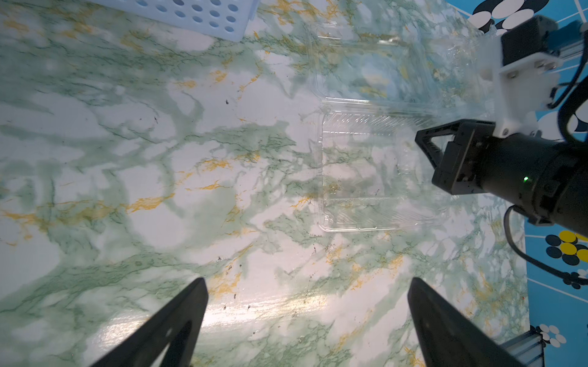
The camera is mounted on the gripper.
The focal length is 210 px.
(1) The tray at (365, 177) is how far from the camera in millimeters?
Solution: 318
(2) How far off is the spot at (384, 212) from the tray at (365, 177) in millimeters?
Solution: 64
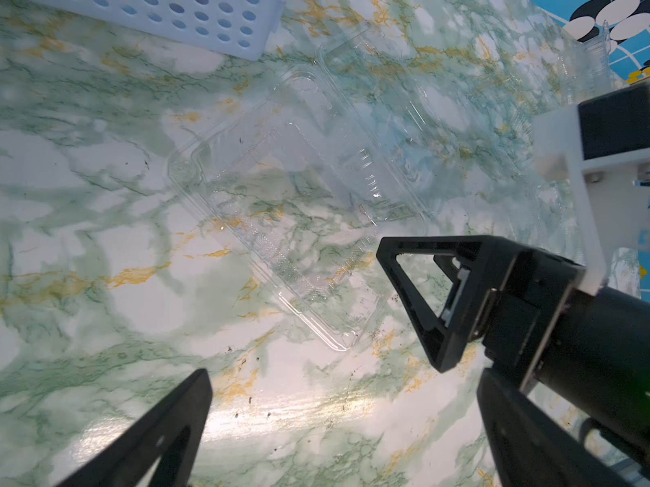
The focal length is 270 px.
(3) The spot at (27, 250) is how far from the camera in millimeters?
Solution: 182
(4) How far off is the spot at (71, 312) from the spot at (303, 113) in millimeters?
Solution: 224
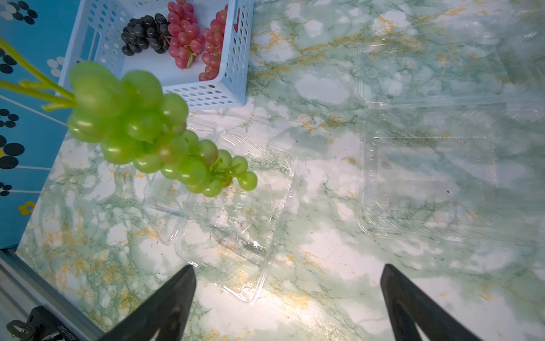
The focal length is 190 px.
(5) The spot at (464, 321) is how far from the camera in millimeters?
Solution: 203
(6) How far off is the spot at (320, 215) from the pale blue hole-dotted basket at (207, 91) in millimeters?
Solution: 228
